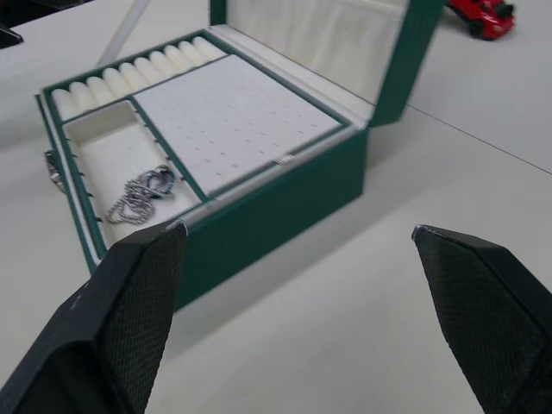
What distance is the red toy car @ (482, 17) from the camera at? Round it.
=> 36 cm
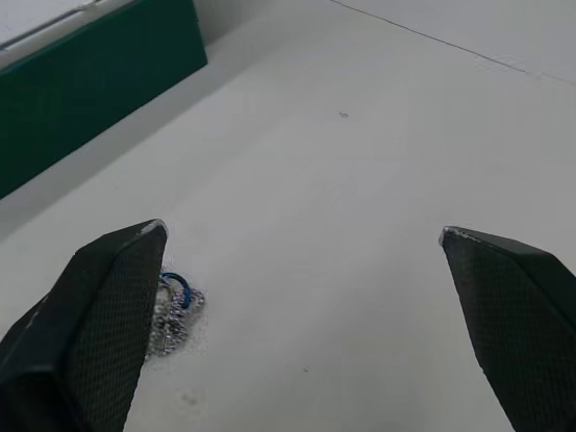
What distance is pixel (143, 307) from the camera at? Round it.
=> 8 cm
